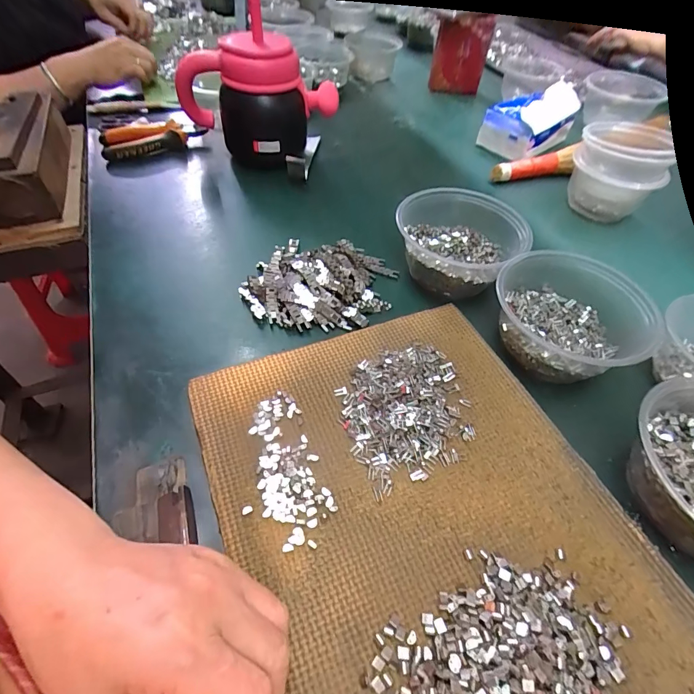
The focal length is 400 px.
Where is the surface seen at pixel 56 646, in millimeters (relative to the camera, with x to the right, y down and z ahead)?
(-118, 122, 164)

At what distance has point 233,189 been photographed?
0.57 metres

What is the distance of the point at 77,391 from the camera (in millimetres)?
1078

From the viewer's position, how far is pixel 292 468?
0.944ft

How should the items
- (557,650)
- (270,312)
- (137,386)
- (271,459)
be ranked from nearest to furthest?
(557,650), (271,459), (137,386), (270,312)

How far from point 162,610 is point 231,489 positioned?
4.26 inches

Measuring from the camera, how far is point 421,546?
0.26 metres

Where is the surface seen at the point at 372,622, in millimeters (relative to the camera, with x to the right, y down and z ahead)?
(15, 161, 235)

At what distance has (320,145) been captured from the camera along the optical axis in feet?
2.04

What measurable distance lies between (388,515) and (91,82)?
0.81 m

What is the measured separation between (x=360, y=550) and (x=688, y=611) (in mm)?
206

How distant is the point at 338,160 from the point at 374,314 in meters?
0.35

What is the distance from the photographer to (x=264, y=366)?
0.35 metres

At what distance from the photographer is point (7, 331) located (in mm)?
1196

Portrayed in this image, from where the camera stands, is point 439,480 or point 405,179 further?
point 405,179

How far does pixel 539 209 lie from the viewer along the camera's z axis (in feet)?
1.90

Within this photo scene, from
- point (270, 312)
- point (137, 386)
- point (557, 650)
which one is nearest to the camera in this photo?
point (557, 650)

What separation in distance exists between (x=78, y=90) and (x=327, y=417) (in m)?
0.69

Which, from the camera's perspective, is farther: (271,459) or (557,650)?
(271,459)

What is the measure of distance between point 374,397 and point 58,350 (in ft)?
4.21

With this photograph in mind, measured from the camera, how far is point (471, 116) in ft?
2.34

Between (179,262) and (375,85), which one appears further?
(375,85)

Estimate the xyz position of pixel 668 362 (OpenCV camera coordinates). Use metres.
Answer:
(0.295, 0.014, 0.369)
